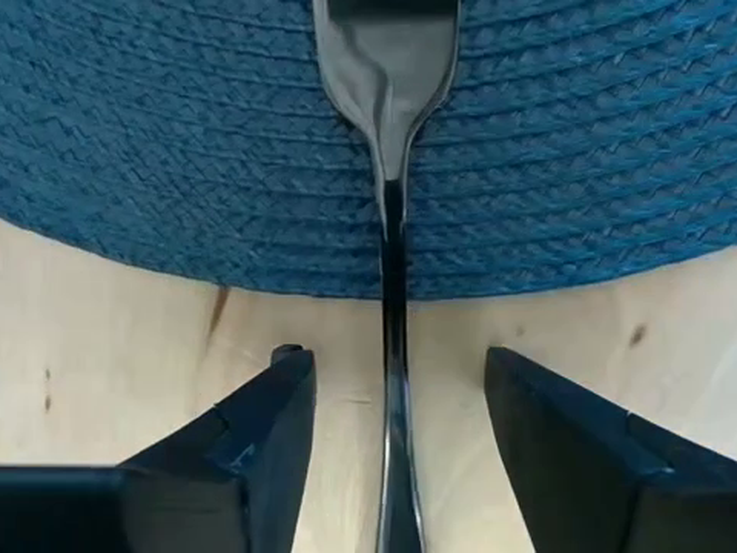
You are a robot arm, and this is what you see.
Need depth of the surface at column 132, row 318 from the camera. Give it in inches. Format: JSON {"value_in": 4.3}
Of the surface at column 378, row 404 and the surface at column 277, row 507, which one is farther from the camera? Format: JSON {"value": "surface at column 378, row 404"}
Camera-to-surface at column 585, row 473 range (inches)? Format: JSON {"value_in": 2.6}
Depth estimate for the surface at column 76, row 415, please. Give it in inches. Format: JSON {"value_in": 4.5}
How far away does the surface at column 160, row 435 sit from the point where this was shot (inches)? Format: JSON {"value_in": 4.6}
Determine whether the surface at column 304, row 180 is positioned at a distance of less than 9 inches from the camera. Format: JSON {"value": true}
